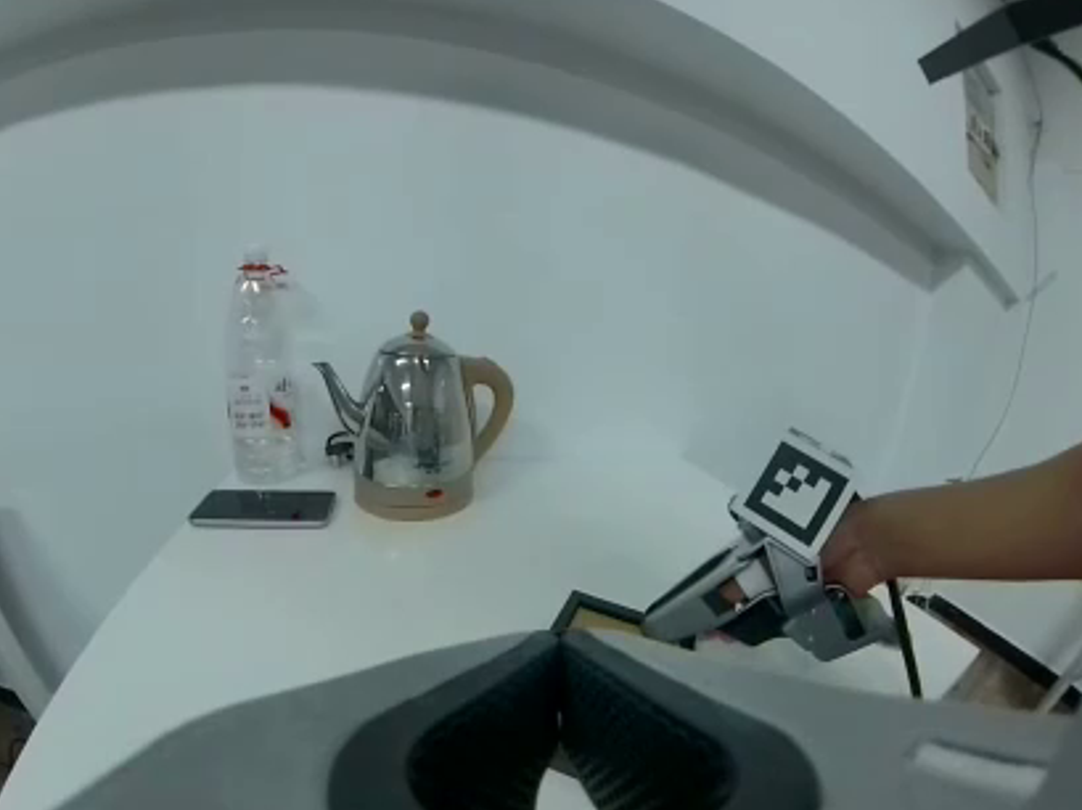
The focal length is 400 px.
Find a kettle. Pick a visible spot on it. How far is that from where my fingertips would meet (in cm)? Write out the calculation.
Where the fingertips would meet: pixel (591, 629), depth ≈ 11.0 cm
Kettle: pixel (416, 432), depth ≈ 45.7 cm
Forward = object depth - fingertip depth = 45.7 - 11.0 = 34.7 cm
Right of the fingertips ≈ -18.2 cm
Down from the fingertips ≈ -6.9 cm
Straight-line distance = sqrt(forward^2 + right^2 + down^2) = sqrt(34.7^2 + (-18.2)^2 + (-6.9)^2) = 39.8 cm
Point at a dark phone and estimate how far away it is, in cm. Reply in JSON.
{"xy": [239, 509], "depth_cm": 39.9}
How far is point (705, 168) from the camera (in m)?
0.622
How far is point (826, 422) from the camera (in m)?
0.952
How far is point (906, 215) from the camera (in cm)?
79.3
